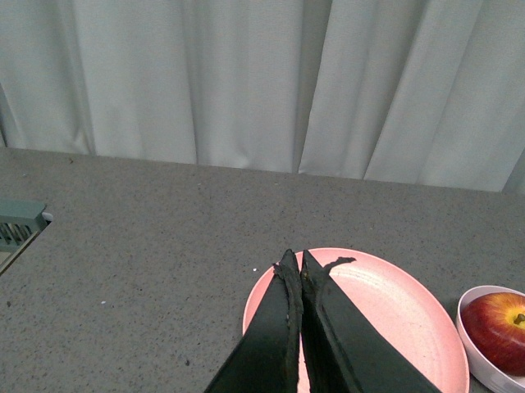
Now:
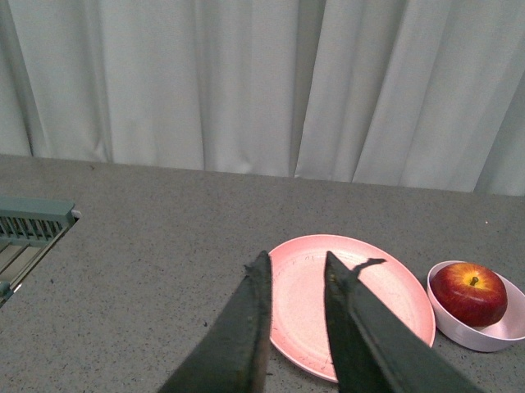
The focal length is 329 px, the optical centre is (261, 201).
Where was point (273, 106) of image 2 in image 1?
[275, 91]
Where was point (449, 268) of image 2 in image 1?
[486, 301]
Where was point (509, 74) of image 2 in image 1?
out of view
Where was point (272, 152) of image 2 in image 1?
[273, 145]
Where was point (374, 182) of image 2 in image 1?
[389, 180]
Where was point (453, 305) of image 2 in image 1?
[492, 350]
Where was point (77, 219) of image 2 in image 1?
[49, 222]
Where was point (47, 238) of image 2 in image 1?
[17, 242]
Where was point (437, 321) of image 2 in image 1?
[470, 365]
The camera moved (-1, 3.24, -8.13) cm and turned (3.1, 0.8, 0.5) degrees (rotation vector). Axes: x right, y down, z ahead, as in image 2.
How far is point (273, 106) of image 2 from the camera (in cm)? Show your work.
Same point in image 1: (275, 91)
Lens distortion: small
With the camera's turn undone = (275, 91) rotated by (-3.1, -0.8, -0.5) degrees = (269, 110)
Disparity in x = 269 - 273 = -4 px, too small to triangulate
Depth by eye ~ 63.9 cm
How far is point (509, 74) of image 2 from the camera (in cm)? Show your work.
Same point in image 1: out of view, so can't triangulate
Depth by eye ~ 58.2 cm
